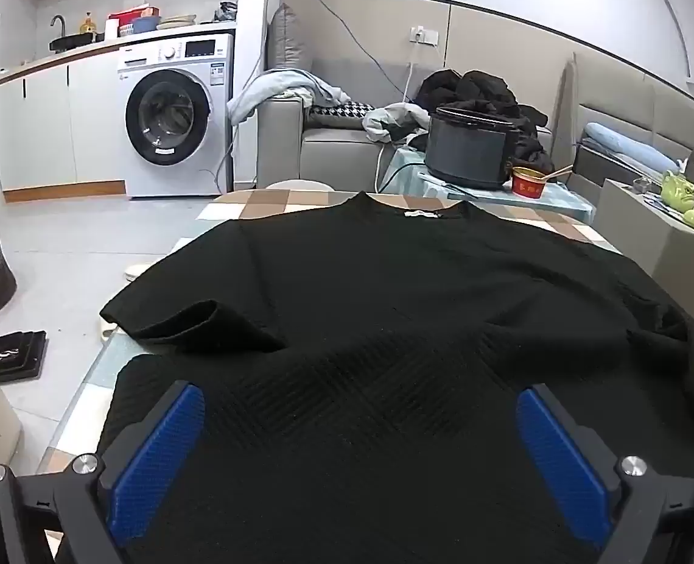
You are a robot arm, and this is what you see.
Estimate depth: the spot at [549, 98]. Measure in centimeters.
Roughly 248.3 cm.
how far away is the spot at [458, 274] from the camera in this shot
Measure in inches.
15.8 in, roughly.
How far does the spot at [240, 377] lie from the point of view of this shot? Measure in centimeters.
Depth: 25.6 cm.
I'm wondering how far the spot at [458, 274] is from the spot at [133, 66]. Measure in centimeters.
Best guess: 210.4 cm.
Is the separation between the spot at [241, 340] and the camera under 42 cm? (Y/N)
Y
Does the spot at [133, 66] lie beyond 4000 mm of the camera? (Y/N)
N
